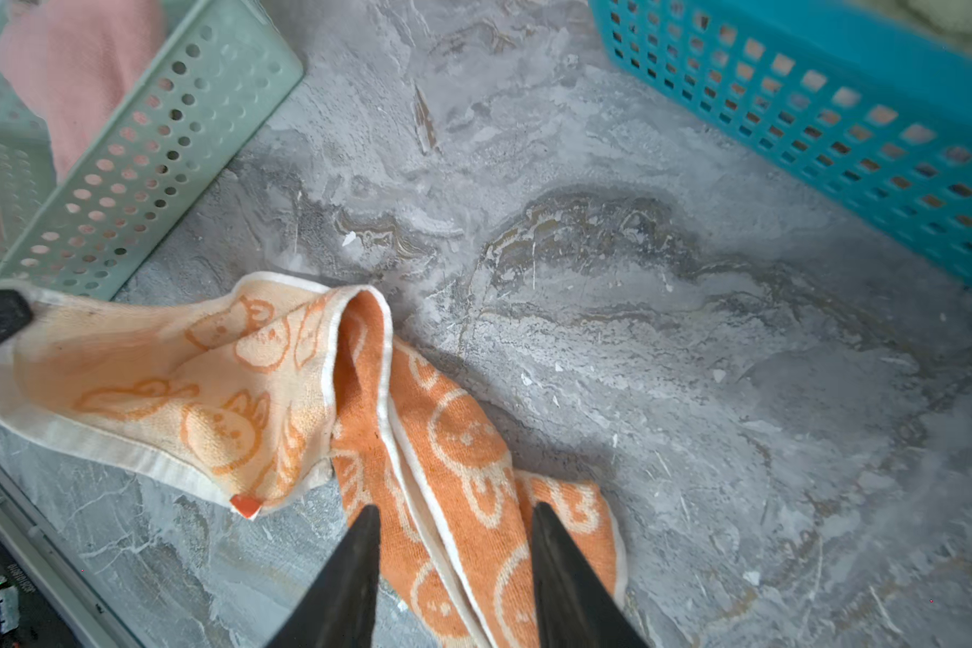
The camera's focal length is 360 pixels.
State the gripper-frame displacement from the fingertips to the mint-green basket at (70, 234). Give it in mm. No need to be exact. left by 296; up by 14; forward by 221
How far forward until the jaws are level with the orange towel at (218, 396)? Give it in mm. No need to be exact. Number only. 122
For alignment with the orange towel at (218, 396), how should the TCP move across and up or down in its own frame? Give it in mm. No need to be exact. left by 145; down by 56
